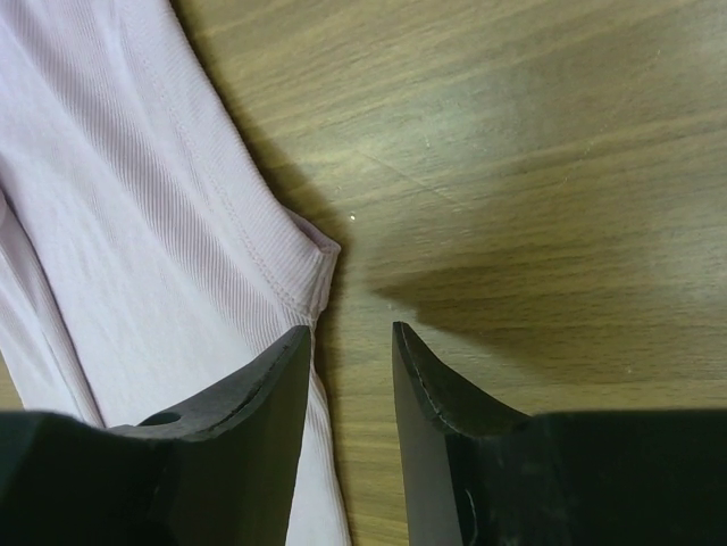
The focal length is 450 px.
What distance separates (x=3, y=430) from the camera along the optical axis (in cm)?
3.4

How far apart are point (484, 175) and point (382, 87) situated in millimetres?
41

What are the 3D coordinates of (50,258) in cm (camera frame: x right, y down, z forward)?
(-18.1, -1.0, 25.5)

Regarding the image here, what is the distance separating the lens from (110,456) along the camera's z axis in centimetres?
4.0

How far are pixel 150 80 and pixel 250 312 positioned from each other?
0.100 meters

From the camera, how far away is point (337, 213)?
157 mm

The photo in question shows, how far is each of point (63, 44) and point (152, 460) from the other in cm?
21.7

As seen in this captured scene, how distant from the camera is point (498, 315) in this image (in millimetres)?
143

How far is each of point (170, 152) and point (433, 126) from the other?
11.1 cm

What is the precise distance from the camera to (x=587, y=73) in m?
0.109

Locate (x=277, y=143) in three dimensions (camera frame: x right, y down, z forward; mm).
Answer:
(-31, -47, 158)

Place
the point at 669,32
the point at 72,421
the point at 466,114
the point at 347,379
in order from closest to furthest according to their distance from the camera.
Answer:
the point at 72,421, the point at 669,32, the point at 466,114, the point at 347,379

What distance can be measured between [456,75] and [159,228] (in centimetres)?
14.4

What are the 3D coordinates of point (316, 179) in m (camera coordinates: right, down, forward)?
(-0.017, -0.034, 0.156)

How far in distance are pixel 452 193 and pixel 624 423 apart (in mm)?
109

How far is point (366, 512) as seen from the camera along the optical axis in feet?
0.680

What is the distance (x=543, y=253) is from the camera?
13.0 cm

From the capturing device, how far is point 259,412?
79 mm

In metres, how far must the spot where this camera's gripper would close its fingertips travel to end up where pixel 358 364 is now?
0.032

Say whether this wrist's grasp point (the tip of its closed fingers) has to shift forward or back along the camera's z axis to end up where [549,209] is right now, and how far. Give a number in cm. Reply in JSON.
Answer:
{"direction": "back", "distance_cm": 2.4}

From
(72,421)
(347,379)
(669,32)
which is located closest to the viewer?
(72,421)

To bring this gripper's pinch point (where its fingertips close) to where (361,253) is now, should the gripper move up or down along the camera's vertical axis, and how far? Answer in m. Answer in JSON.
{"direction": "up", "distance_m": 0.027}

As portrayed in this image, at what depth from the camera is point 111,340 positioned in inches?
10.05

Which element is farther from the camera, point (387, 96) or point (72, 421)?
point (387, 96)

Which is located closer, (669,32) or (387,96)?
(669,32)

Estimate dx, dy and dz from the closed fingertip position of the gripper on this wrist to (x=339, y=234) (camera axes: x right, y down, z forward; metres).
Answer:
(-0.004, -0.034, 0.011)

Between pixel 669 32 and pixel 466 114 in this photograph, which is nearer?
pixel 669 32
